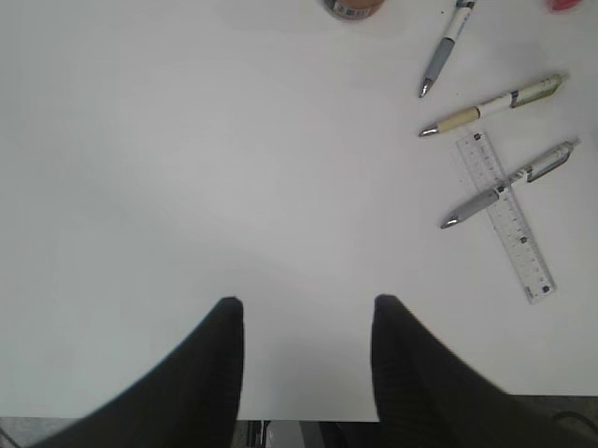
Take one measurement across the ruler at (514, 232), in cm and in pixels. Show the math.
True size ≈ 15.6 cm
Opposite edges: (469, 135), (544, 296)
Apparent size = √((544 − 469)² + (296 − 135)²) = 178 px
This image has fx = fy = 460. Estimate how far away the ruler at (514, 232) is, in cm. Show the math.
Distance = focal length × true size ÷ apparent size = 460 × 15.6 ÷ 178 = 40.3 cm
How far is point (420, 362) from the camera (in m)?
0.09
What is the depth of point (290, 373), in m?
0.38
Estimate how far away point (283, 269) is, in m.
0.38
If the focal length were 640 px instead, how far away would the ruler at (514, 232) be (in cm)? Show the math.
Distance = focal length × true size ÷ apparent size = 640 × 15.6 ÷ 178 = 56.1 cm
